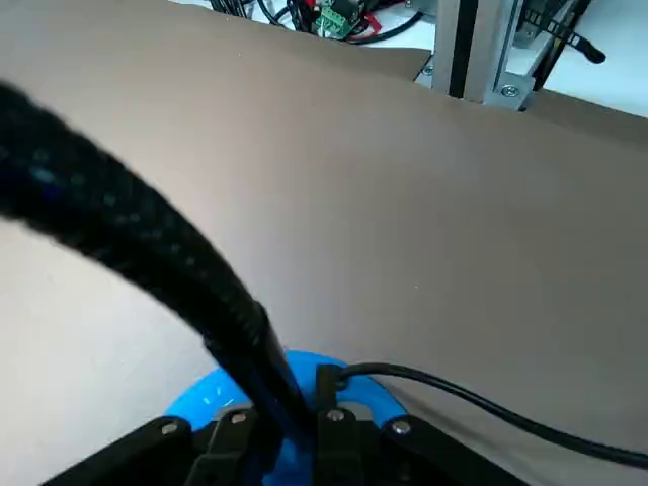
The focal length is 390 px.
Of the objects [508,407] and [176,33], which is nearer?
[508,407]

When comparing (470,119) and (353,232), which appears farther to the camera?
(470,119)

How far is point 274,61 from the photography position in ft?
1.11

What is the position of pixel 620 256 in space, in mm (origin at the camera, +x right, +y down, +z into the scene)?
(152, 6, 200)

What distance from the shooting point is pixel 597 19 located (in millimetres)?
314

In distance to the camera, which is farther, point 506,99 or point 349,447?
point 506,99

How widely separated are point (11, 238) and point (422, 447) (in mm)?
316

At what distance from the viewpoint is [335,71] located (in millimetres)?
316

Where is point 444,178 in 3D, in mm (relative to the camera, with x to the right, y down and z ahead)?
(74, -41, 244)

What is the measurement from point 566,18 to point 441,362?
303mm

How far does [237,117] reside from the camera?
0.31 m

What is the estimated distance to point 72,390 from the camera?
21.0 centimetres

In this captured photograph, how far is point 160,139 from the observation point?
1.012 feet

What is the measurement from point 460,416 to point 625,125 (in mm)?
209

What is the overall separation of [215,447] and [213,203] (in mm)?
197

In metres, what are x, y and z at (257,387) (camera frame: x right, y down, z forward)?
(-0.014, 0.029, 0.081)

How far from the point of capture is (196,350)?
0.21 meters

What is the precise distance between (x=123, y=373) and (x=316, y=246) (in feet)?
0.42

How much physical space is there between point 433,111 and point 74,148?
0.886 ft

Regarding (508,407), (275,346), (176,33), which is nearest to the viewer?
(275,346)

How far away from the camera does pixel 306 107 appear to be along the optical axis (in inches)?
11.79

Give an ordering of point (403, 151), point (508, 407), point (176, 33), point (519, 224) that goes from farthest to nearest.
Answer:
1. point (176, 33)
2. point (403, 151)
3. point (519, 224)
4. point (508, 407)

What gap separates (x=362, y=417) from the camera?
0.10 m
